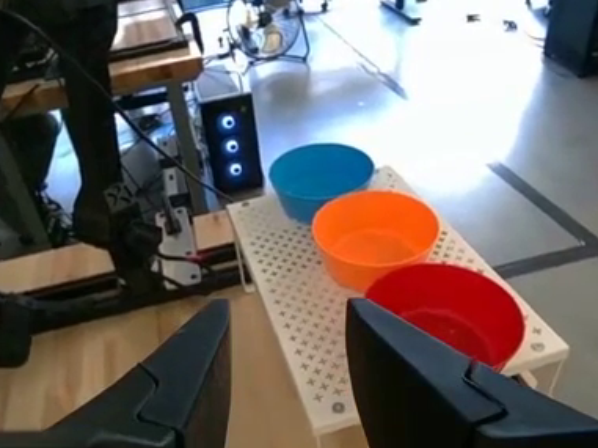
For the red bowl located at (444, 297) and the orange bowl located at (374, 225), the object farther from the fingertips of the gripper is the orange bowl.
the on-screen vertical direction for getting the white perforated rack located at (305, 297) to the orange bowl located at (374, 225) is up
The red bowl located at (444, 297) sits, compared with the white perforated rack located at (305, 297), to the right in the photo.
